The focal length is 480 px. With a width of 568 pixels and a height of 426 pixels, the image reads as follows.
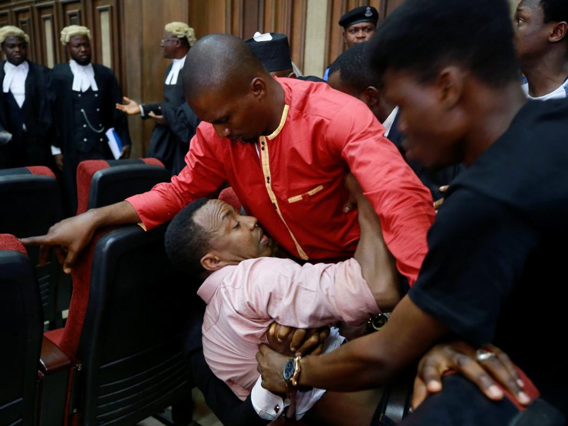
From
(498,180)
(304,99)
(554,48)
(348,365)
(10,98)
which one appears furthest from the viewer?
(10,98)

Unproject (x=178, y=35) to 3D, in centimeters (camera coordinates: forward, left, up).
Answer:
(382, 85, 143)

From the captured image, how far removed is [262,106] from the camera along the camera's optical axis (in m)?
1.27

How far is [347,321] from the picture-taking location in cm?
108

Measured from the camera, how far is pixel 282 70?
247 cm

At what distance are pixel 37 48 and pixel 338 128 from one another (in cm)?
577

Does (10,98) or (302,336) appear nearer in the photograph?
(302,336)

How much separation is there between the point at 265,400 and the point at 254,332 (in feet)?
0.51

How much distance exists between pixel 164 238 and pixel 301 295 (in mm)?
534

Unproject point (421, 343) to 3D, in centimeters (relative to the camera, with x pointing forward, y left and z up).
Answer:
(71, -20, -19)

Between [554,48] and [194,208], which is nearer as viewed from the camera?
[194,208]

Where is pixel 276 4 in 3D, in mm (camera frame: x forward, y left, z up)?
(3882, 58, 1700)

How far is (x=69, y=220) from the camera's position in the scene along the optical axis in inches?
54.9

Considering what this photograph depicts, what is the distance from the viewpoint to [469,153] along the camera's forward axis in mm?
751

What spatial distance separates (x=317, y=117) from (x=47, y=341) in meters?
1.03

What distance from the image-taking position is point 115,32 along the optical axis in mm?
4762

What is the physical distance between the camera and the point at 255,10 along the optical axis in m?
4.01

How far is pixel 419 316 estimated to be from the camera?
0.69m

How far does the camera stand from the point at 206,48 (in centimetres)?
125

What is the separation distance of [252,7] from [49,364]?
138 inches

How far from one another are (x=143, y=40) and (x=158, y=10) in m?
0.33

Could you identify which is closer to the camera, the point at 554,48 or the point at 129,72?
the point at 554,48

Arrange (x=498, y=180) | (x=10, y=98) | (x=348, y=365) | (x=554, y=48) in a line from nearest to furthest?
(x=498, y=180) → (x=348, y=365) → (x=554, y=48) → (x=10, y=98)
